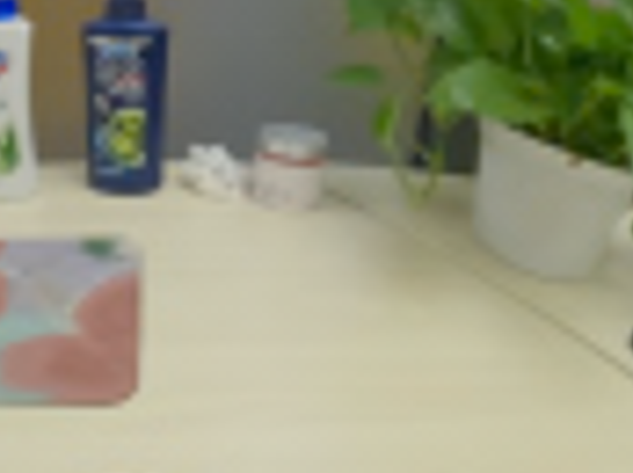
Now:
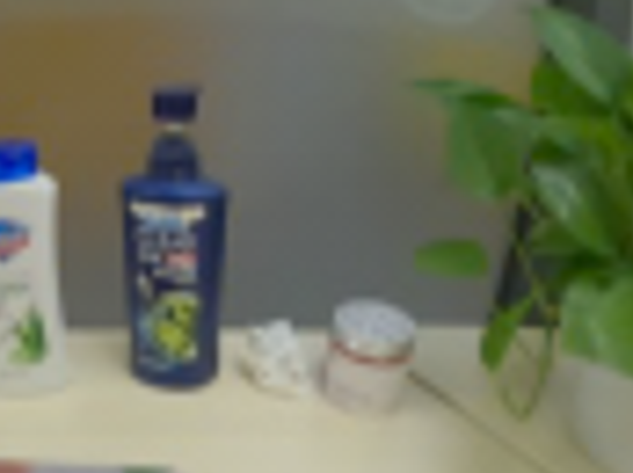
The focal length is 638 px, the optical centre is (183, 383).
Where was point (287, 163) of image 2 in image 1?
[222, 31]
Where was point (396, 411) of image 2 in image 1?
[315, 210]
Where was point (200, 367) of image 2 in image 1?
[146, 173]
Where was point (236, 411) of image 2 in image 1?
[178, 206]
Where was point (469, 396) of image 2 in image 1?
[380, 206]
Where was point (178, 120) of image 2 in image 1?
out of view
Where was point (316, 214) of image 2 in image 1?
[248, 75]
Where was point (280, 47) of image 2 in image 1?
out of view
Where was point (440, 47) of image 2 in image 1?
out of view
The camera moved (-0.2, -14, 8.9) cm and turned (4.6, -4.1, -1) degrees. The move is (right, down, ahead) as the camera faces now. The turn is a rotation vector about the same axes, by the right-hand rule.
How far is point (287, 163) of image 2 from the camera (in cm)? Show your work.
In image 1: (222, 31)
Lens distortion: too large to triangulate
Depth by eye ≈ 61.5 cm
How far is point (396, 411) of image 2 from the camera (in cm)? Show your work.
In image 1: (315, 210)
Lens distortion: too large to triangulate
Depth by eye ≈ 51.2 cm
